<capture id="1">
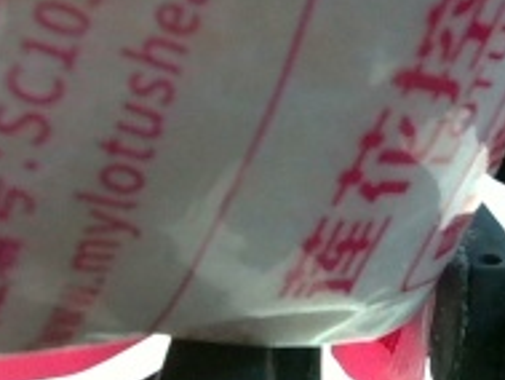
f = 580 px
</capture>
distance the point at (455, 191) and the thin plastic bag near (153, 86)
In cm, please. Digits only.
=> 3.4
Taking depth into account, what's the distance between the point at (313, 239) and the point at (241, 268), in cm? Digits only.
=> 0.8
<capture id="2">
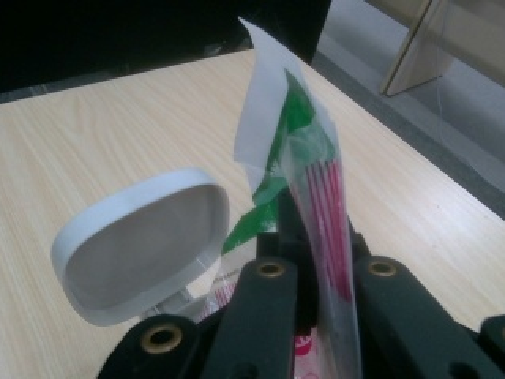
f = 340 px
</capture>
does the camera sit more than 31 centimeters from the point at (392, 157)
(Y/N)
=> Y
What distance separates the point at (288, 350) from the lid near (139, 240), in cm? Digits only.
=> 10.2
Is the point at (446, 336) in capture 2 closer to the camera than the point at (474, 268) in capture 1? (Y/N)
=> Y
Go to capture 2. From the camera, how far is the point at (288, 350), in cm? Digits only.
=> 5.1
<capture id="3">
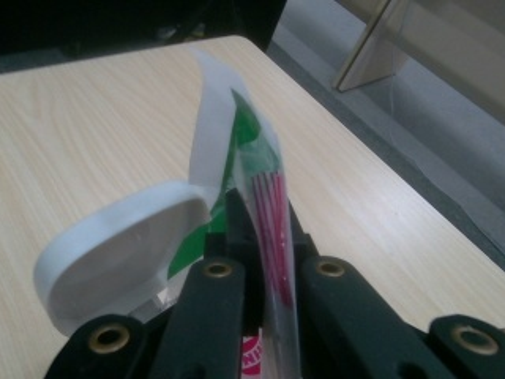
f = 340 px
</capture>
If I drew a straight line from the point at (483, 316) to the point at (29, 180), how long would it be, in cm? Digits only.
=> 46.5
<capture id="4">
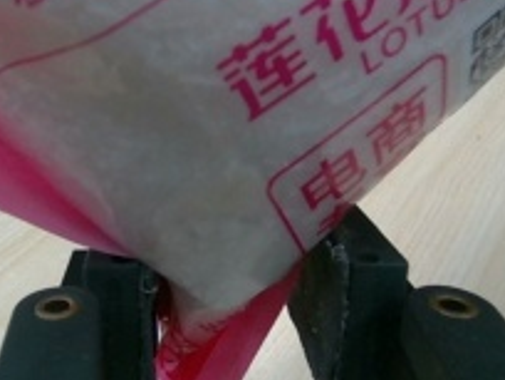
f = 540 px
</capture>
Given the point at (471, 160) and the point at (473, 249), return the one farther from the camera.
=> point at (471, 160)
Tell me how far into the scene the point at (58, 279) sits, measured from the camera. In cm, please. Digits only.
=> 17.9
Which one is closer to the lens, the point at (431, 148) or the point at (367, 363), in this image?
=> point at (367, 363)
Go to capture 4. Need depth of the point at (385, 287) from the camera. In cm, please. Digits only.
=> 7.7
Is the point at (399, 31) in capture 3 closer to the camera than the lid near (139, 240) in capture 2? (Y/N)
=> N
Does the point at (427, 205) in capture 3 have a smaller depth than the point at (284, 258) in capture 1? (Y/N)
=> N
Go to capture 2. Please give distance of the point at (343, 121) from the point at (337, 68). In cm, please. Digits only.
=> 144.5
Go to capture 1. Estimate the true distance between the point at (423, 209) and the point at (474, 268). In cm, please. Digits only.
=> 1.7
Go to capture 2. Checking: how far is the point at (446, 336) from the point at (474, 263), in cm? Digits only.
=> 36.2
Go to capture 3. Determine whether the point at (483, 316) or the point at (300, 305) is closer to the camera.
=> point at (300, 305)
